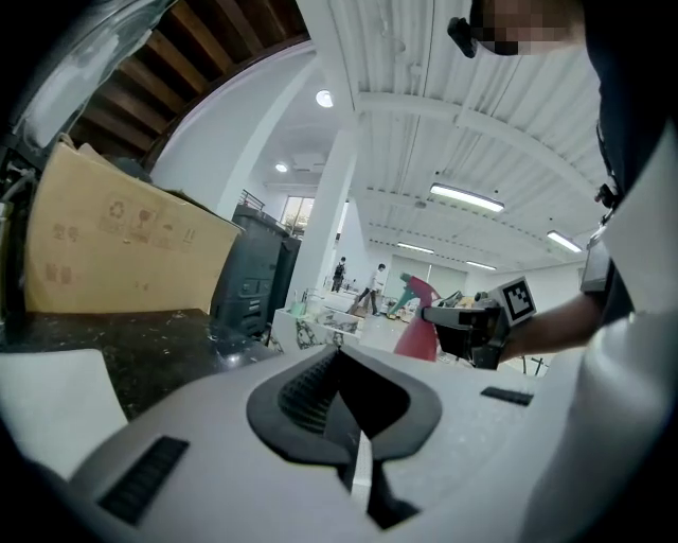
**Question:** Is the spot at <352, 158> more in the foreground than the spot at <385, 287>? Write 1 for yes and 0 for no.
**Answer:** 1

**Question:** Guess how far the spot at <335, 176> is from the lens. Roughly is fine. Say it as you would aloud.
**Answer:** one hundred forty-one centimetres

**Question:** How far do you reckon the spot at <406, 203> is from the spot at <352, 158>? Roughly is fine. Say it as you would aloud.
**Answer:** one hundred ninety-seven centimetres

